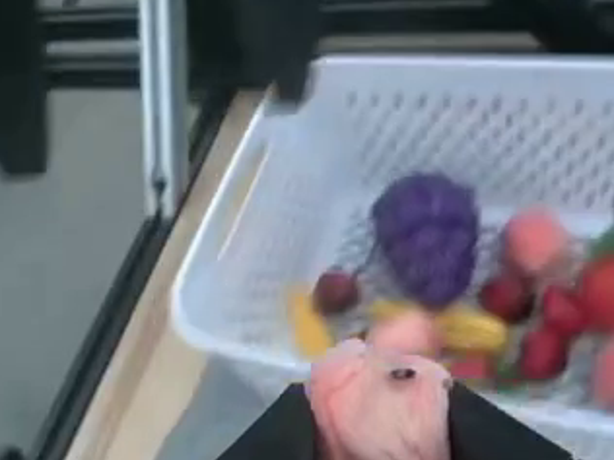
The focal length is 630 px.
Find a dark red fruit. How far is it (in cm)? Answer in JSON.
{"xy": [564, 311], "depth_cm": 26.2}
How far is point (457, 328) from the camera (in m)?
0.275
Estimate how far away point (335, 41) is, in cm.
40.7
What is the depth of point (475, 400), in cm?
9.4
